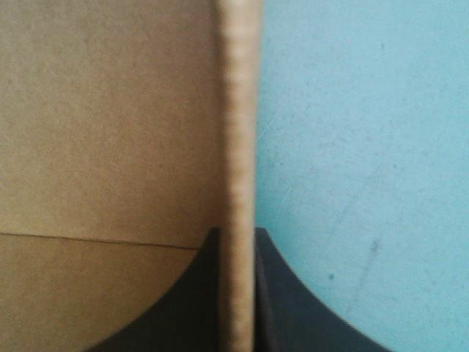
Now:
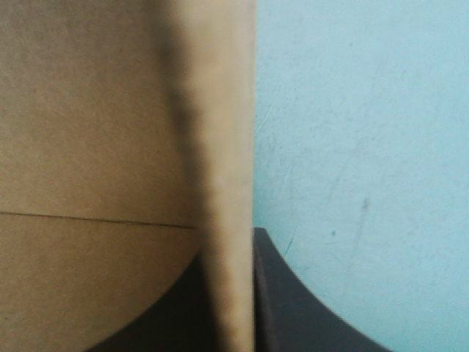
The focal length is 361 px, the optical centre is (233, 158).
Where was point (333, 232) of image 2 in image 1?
[332, 275]
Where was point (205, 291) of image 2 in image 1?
on the gripper
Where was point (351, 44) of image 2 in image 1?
[383, 47]
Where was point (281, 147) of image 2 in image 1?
[281, 163]
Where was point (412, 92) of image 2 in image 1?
[450, 115]
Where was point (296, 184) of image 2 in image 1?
[294, 210]
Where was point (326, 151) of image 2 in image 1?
[335, 175]
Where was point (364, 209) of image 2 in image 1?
[373, 251]
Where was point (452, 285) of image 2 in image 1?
out of view
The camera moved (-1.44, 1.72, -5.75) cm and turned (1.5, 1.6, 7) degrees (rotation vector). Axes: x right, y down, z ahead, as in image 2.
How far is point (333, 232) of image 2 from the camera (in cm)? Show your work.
In image 1: (332, 275)
Lens distortion: small
Corrected for the turn = (332, 275) rotated by (-1.5, -1.6, -7) degrees = (336, 272)
Shift in y = 272 - 232 = 40 px
Pixels from centre = 272 - 158 = 114 px
Depth = (focal length * move down - pixels from centre * move ahead) / shift = (361 * 1.72 - 114 * (-5.75)) / 40 = (620.92 - (-655.5)) / 40 = 1276.42 / 40 = 31.9 cm
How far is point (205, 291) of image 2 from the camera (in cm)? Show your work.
In image 1: it moves with the camera, so can't triangulate
Depth by eye ≈ 8.2 cm
